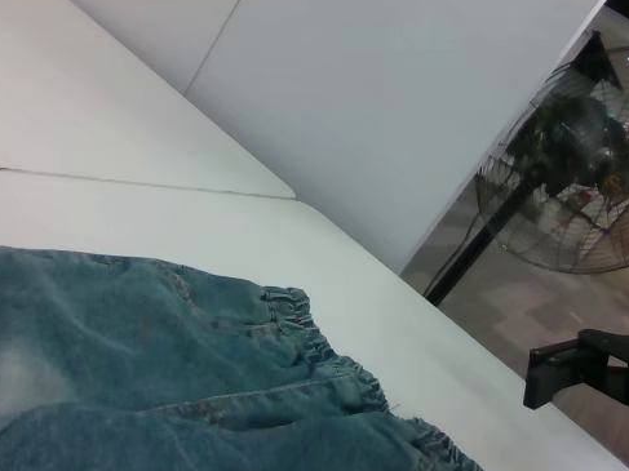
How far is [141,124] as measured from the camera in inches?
31.93

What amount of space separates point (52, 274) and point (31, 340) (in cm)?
6.7

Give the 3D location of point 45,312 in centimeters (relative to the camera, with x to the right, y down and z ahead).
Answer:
(-13.7, 4.0, 39.8)

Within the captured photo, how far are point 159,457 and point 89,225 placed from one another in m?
0.256

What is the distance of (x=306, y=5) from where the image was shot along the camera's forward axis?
3.124 ft

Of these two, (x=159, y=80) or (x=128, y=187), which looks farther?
(x=159, y=80)

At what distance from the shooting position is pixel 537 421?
0.735 m

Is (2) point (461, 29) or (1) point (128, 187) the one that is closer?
(1) point (128, 187)

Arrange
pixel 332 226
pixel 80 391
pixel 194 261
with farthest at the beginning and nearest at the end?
pixel 332 226, pixel 194 261, pixel 80 391

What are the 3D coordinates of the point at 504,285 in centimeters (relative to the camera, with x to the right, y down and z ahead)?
(96.9, 25.9, 405.8)

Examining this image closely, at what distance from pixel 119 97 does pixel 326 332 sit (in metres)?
0.388

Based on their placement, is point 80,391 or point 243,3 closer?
point 80,391

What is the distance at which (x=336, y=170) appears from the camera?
0.954 m

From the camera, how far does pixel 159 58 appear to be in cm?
104.7

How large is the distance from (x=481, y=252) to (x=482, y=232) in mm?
45

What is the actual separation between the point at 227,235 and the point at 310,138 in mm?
313

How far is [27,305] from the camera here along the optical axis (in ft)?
1.303

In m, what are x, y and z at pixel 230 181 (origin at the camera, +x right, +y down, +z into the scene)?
(-0.088, -0.057, 0.823)

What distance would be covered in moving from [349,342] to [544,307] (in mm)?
3609

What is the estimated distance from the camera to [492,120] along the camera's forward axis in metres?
0.875

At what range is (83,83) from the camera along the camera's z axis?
82.1 cm

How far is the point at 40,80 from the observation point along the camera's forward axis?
746 mm

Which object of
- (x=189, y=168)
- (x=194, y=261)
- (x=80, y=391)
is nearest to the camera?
(x=80, y=391)
